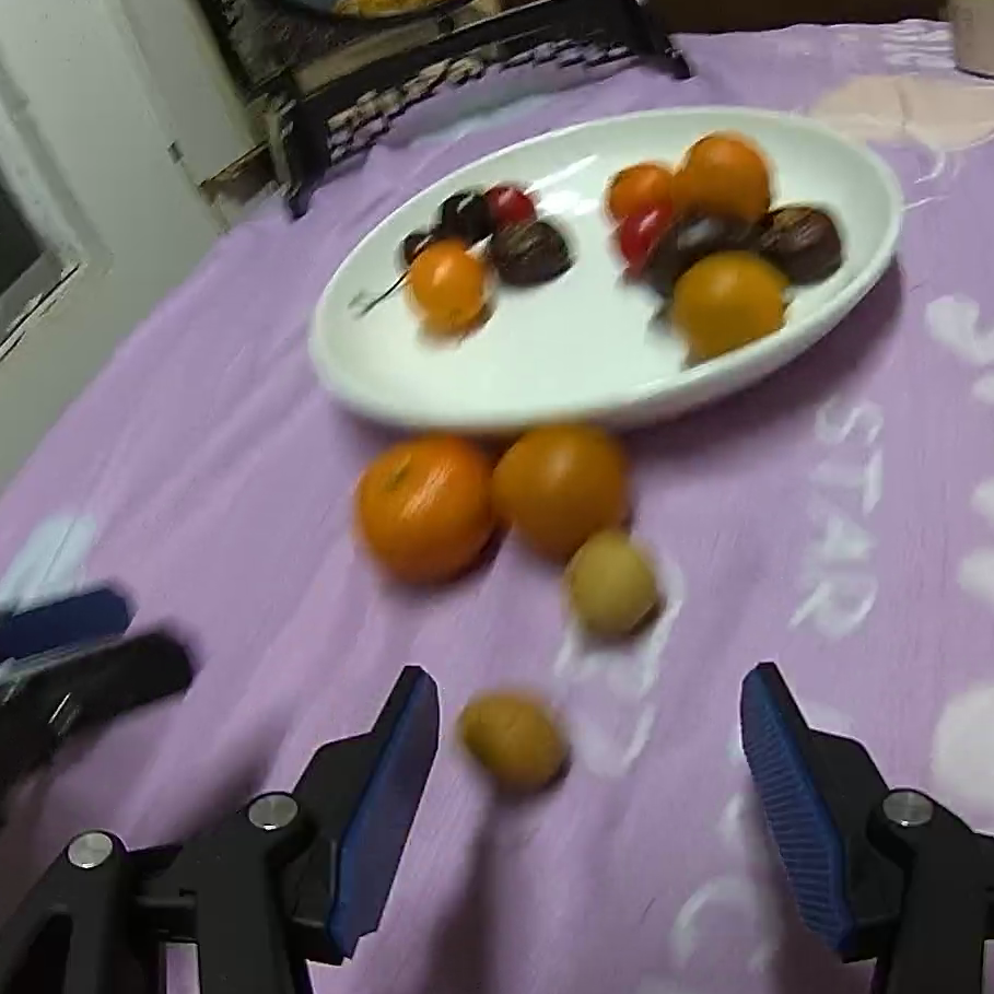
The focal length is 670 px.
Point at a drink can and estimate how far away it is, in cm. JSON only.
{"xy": [986, 27], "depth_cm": 35.0}
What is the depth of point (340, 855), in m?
0.071
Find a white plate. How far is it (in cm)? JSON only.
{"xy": [514, 364], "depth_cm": 25.4}
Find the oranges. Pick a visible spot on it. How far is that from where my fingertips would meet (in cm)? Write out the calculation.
Where the fingertips would meet: pixel (601, 695), depth ≈ 12.9 cm
Oranges: pixel (562, 489), depth ≈ 17.6 cm
Forward = object depth − fingertip depth = 17.6 − 12.9 = 4.7 cm
Right of the fingertips ≈ -1.0 cm
Down from the fingertips ≈ -4.2 cm
Distance = √(forward² + right² + down²) = √(4.7² + (-1.0)² + (-4.2)²) = 6.4 cm
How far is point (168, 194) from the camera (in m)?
1.154
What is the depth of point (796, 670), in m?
0.153
